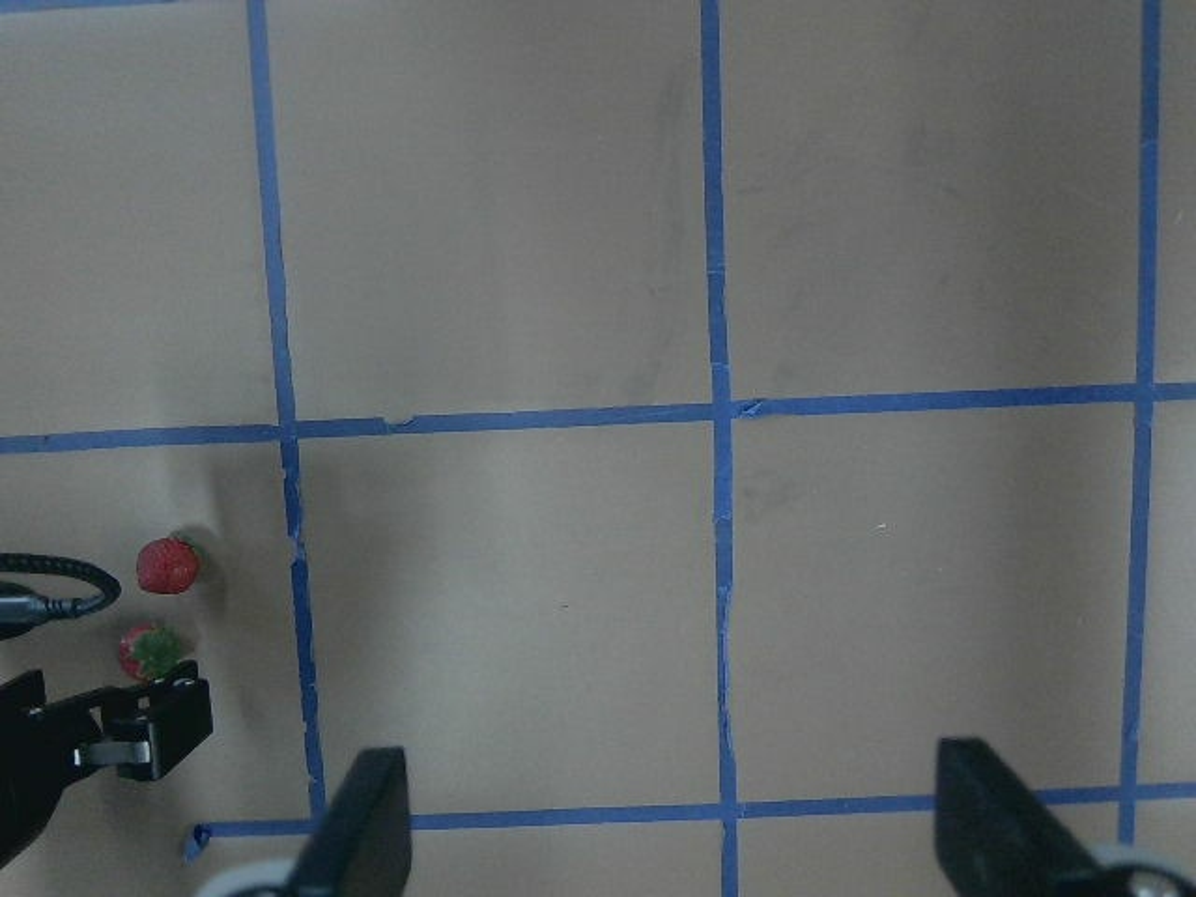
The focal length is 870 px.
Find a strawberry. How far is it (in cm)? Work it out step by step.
Position in the image: (169, 561)
Edge pixels: (168, 537), (168, 593)
Span in the image = 593 − 537 = 56 px
Actual span ≈ 3.0 cm
Depth = focal length × actual span ÷ span in the image = 870 × 3.0 ÷ 56 = 46.6 cm
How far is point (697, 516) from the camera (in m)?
0.491
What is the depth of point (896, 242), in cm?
47.4
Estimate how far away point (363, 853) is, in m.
0.119
